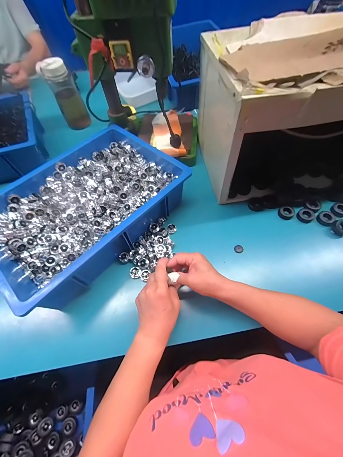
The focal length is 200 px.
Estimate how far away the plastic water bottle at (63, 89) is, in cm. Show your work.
Edges: (45, 58), (86, 127)
Physical span ≈ 28.1 cm
Apparent span = √((86 − 45)² + (127 − 58)²) = 80 px
Distance = focal length × physical span ÷ apparent span = 200 × 28.1 ÷ 80 = 70.2 cm
